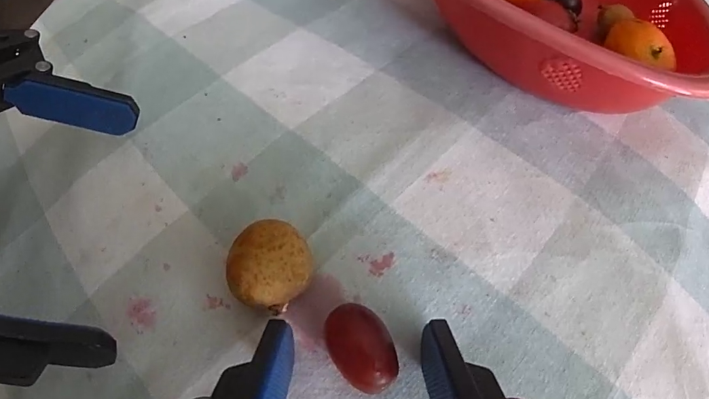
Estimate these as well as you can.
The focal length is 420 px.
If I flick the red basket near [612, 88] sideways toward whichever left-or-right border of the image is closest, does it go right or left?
right
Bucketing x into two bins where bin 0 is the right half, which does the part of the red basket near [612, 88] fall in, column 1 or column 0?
column 0
